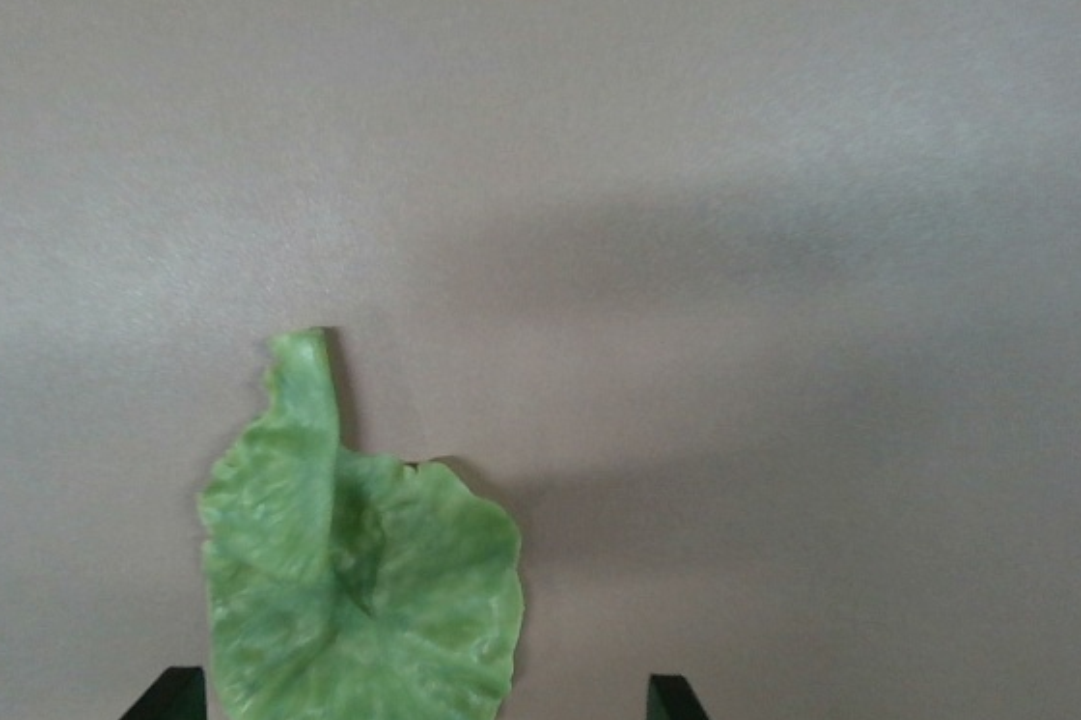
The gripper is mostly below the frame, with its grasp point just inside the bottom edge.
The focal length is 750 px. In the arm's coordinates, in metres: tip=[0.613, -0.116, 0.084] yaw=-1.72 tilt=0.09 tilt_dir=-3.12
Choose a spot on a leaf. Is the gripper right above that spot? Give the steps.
Leaf: at (363, 583)
Where the gripper would land: (439, 578)
Gap right in the image: about -0.024 m
Gap up in the image: about -0.002 m
Image right, in the arm's axes = (cos(yaw), sin(yaw)) = (cos(-1.72), sin(-1.72)) = (-0.149, -0.989)
Image up, in the arm's axes = (-sin(yaw), cos(yaw)) = (0.989, -0.149)
Move = gap right * image right + gap up * image up = -0.024 * (-0.149, -0.989) + (-0.002) * (0.989, -0.149) = (0.002, 0.024) m
Target = tip + move = (0.613, -0.116) + (0.002, 0.024) = (0.615, -0.092) m
Length of the move = sqrt(0.002^2 + 0.024^2) = 0.024 m
Lined up (within 0.02 m)? 0.024 >= 0.02, so no
